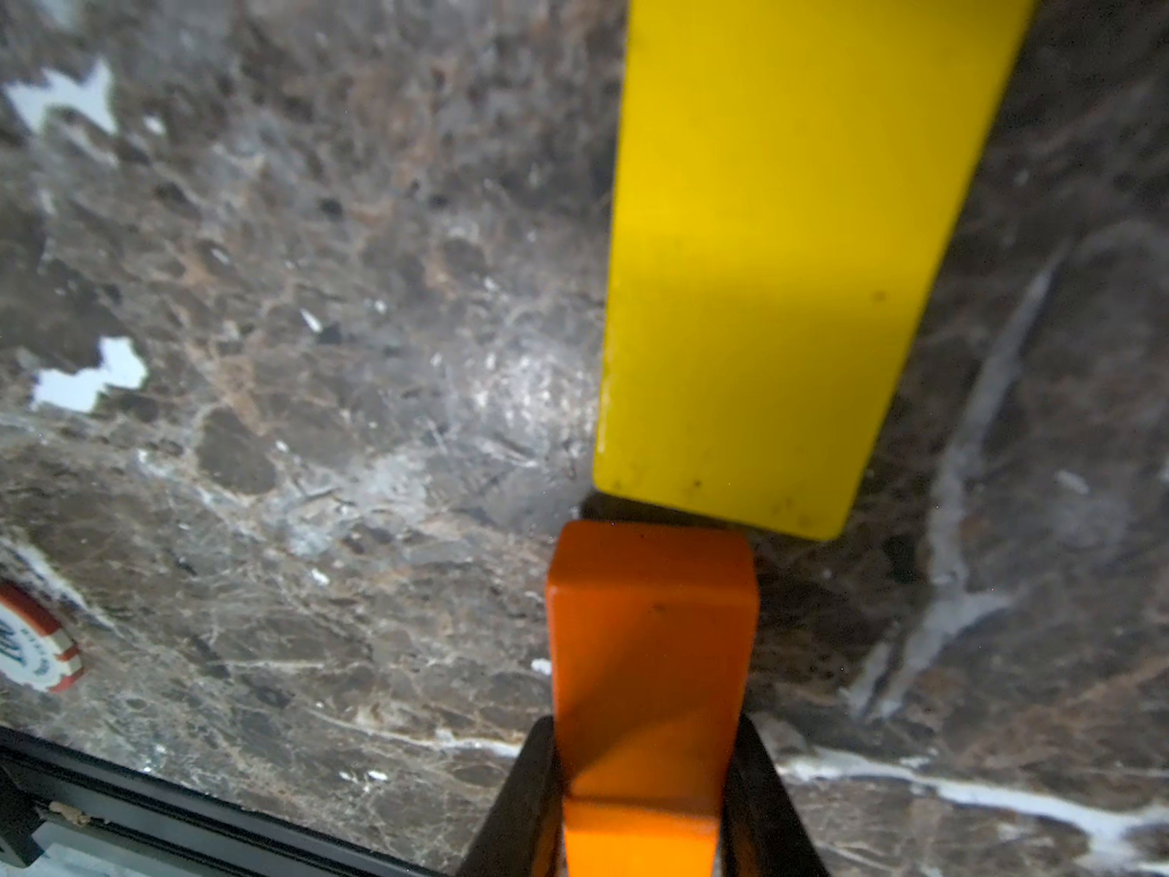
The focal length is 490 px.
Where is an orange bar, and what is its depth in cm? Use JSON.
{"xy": [652, 592], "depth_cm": 6.5}
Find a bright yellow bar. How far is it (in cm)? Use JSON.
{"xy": [808, 117], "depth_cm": 4.0}
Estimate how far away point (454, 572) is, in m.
0.091
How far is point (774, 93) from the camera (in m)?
0.040
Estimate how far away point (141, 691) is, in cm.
13.5
